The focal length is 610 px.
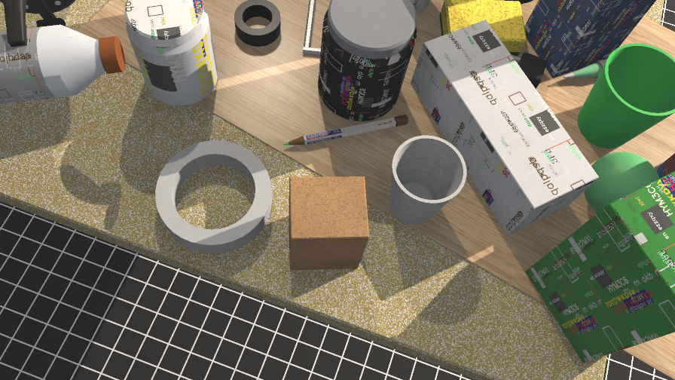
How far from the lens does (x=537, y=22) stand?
0.67 meters

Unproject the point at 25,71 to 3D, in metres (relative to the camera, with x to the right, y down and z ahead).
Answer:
(-0.249, -0.095, 0.488)

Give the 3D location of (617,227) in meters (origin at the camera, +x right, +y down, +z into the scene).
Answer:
(0.197, 0.026, 0.430)

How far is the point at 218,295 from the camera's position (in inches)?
45.38

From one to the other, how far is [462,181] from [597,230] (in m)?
0.12

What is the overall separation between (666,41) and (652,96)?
13.5 cm

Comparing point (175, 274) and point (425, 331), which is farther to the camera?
point (175, 274)

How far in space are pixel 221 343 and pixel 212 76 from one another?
0.65 meters

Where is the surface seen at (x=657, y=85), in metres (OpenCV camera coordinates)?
(0.319, -0.104, 0.610)

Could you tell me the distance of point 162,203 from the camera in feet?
1.82

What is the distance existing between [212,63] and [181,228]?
6.63 inches

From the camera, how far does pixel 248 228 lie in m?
0.55

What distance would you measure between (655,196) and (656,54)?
226 mm

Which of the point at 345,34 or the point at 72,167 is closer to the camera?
the point at 345,34

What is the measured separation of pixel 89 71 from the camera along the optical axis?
1.665 feet

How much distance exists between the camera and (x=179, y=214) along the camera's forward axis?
1.892ft

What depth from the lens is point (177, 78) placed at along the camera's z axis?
57.4cm

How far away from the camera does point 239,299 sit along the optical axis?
1.15 meters

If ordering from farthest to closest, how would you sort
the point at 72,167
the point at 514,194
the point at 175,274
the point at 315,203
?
the point at 175,274
the point at 72,167
the point at 514,194
the point at 315,203

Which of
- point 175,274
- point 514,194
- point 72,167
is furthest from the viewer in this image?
point 175,274

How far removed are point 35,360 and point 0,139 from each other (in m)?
0.63

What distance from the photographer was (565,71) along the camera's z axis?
26.36 inches

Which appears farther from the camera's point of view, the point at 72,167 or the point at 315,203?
the point at 72,167
